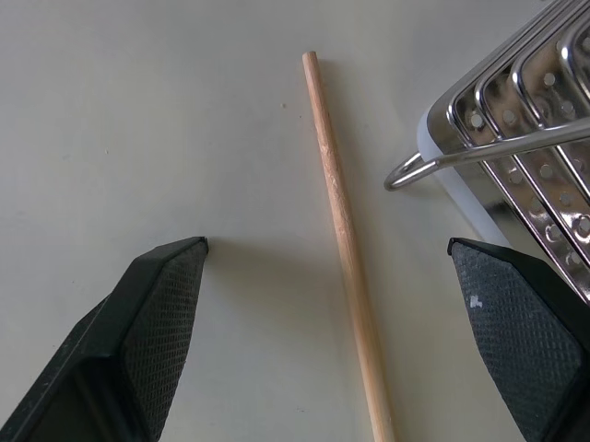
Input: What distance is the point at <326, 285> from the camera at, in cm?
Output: I'd say 10.5 cm.
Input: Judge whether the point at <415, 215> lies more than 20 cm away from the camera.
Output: No
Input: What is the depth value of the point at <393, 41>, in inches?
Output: 4.8 in.
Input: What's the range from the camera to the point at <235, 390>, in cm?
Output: Its depth is about 9.9 cm.
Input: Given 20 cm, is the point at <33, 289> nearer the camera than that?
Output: Yes
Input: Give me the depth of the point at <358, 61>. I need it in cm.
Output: I'd estimate 12.0 cm.
